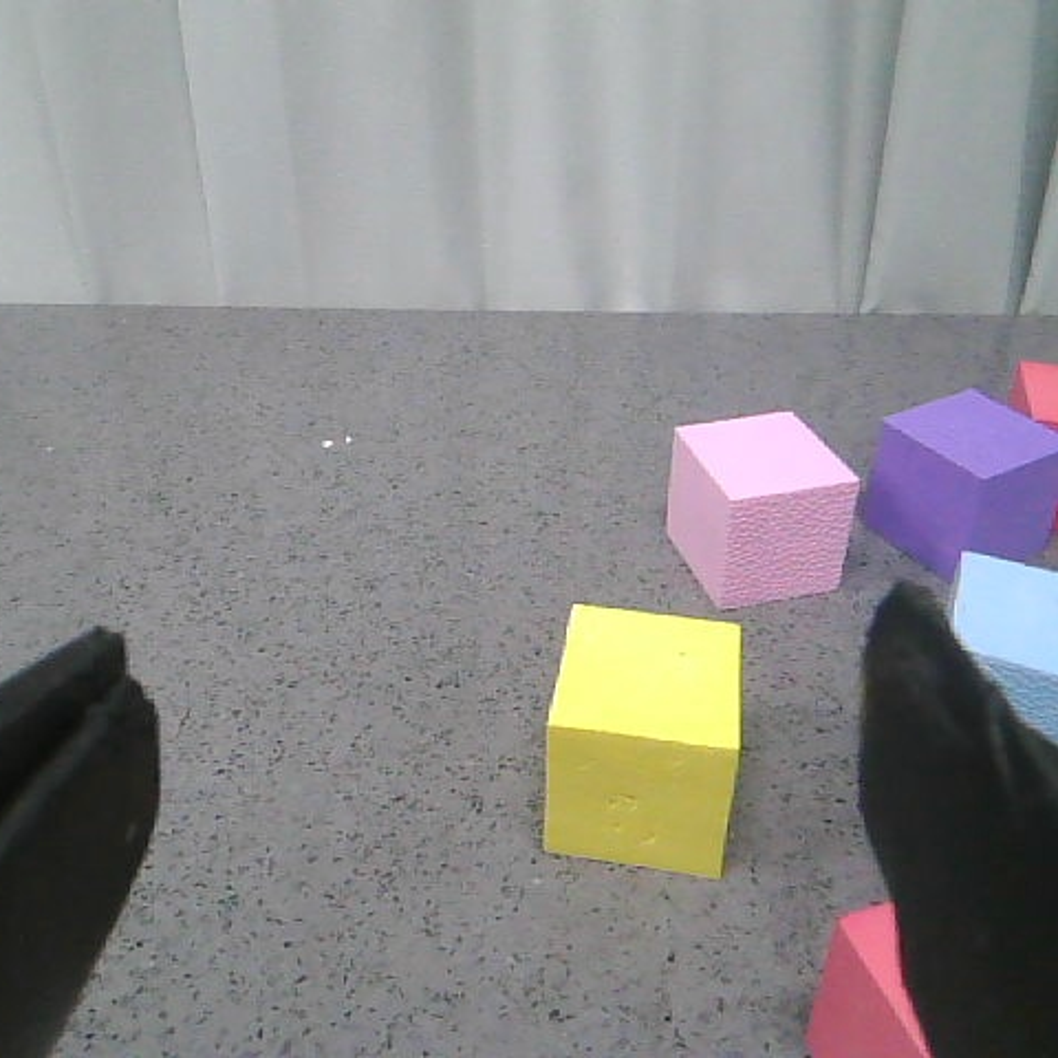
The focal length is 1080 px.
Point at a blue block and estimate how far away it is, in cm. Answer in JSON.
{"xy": [1052, 633], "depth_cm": 38.0}
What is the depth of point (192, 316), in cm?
73.9
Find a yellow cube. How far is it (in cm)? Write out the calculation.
Position in the image: (646, 706)
Opposite edges: (626, 862), (661, 615)
Apparent size = √((661 − 626)² + (862 − 615)²) = 249 px
True size ≈ 8.3 cm
Depth = focal length × true size / apparent size = 1080 × 8.3 / 249 = 36.0 cm
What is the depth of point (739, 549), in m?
0.461
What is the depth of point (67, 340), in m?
0.706
